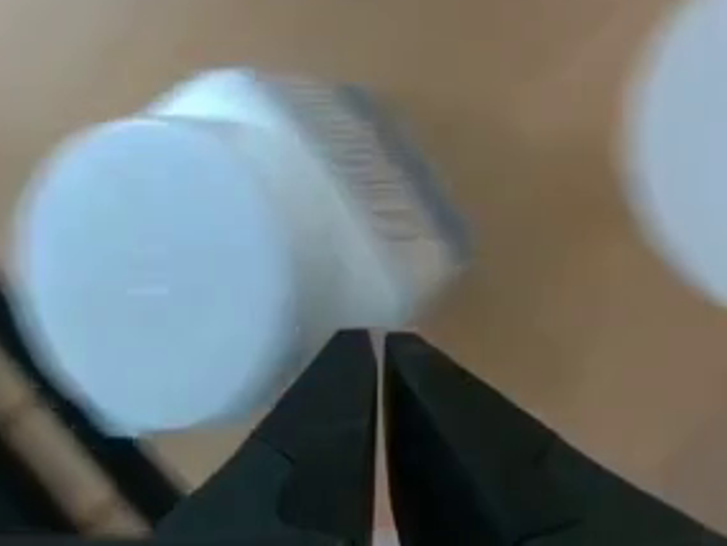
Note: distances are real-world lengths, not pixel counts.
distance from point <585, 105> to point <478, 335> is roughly 0.051 metres
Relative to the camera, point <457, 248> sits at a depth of 0.173 metres.
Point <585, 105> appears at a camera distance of 0.162 metres.
